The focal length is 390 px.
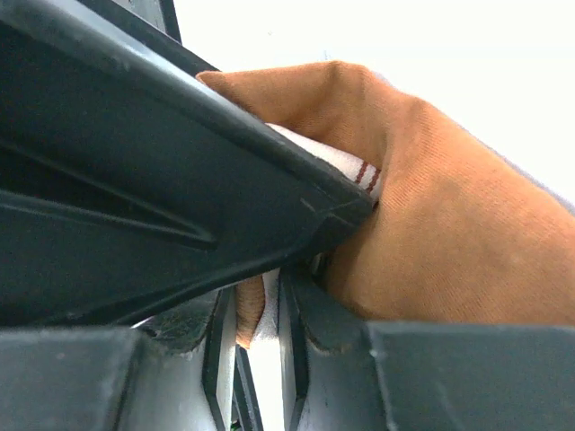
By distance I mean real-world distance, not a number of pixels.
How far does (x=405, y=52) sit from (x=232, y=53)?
3.92 inches

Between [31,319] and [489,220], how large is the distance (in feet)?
0.29

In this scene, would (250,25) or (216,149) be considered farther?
(250,25)

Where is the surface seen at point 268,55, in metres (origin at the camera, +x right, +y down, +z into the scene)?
(-0.007, -0.059, 0.142)

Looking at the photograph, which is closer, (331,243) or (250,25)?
(331,243)

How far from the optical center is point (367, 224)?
0.10 metres

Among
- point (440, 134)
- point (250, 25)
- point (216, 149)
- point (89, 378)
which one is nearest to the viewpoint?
point (89, 378)

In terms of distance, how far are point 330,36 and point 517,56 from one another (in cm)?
5.4

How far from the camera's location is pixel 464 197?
0.08m

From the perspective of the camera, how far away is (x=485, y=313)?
8.1 centimetres

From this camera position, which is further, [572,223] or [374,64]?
[374,64]

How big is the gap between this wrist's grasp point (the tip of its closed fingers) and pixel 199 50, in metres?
0.12

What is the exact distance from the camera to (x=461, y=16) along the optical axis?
0.248ft

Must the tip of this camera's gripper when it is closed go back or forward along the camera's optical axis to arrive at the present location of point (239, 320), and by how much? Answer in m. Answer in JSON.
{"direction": "back", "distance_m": 0.030}

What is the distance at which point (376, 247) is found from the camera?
9.6 centimetres

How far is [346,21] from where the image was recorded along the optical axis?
4.03 inches

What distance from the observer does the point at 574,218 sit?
0.07 m

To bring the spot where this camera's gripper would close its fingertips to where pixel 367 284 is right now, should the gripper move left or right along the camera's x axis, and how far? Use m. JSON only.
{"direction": "right", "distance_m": 0.032}

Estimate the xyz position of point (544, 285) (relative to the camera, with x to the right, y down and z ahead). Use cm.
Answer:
(4.6, 1.3, 7.2)

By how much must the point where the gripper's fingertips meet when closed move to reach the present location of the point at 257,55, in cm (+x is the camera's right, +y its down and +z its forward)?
(0.0, -8.0, 0.0)

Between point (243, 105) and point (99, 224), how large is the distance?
5.4 centimetres

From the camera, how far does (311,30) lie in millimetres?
116

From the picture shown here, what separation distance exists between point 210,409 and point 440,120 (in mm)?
72

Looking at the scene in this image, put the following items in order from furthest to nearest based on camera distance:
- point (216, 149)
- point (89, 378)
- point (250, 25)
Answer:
point (250, 25) → point (216, 149) → point (89, 378)

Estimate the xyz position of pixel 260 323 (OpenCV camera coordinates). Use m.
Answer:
(-0.009, 0.035, 0.124)

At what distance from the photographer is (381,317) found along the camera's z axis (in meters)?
0.10
